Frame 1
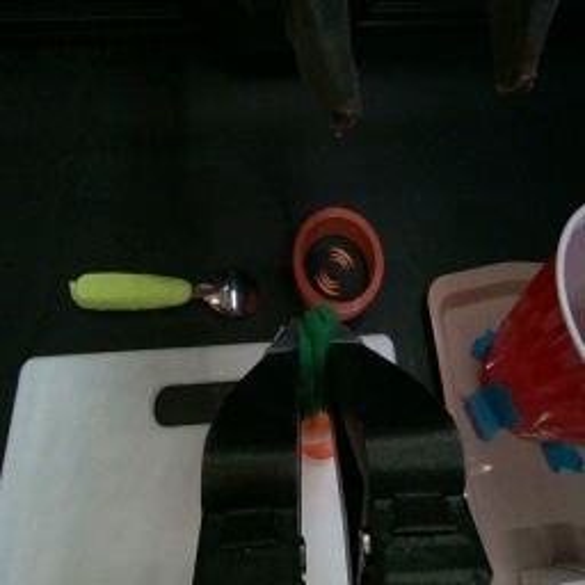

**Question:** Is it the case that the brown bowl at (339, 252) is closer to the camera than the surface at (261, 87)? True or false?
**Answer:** true

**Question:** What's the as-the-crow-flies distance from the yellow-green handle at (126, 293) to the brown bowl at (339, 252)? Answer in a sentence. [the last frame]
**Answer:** The brown bowl at (339, 252) lies at a distance from the yellow-green handle at (126, 293) of about 16.5 centimeters.

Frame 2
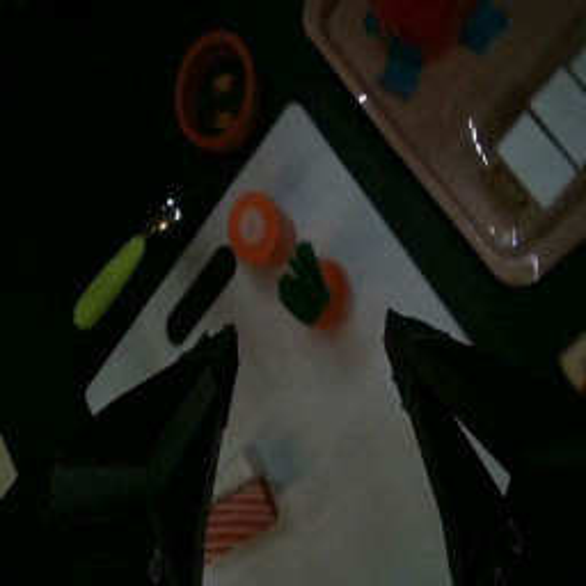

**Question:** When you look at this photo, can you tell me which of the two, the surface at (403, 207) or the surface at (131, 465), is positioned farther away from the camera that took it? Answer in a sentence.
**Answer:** Of the surface at (403, 207) and the surface at (131, 465), the camera is farther from the surface at (403, 207).

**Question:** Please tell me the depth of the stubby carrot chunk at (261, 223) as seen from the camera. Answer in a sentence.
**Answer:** Looking through the camera, the stubby carrot chunk at (261, 223) is about 23.7 centimeters away.

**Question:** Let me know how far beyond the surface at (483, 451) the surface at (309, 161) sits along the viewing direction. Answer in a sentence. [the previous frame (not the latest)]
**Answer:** From the viewpoint, the surface at (309, 161) is farther than the surface at (483, 451) by approximately 8.0 centimeters.

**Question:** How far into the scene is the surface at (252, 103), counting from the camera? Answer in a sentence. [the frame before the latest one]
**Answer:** Relative to the camera, the surface at (252, 103) sits at a depth of 35.3 centimeters.

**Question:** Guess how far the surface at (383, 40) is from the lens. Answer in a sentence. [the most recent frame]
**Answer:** The surface at (383, 40) appears at a camera distance of 25.7 centimeters.

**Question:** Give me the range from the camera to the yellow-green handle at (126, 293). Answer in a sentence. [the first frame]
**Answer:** The distance from the camera to the yellow-green handle at (126, 293) is 26.8 centimeters.

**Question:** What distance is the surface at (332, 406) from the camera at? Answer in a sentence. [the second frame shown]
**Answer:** The surface at (332, 406) sits 26.1 centimeters from the camera.

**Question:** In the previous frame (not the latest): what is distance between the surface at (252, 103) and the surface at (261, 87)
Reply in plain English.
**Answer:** Straight-line distance, the surface at (252, 103) to the surface at (261, 87): 1.9 centimeters.

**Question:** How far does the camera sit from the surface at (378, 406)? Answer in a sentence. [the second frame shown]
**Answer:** Relative to the camera, the surface at (378, 406) sits at a depth of 25.2 centimeters.

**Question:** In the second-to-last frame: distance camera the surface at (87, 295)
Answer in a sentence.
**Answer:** The surface at (87, 295) appears at a camera distance of 26.6 centimeters.

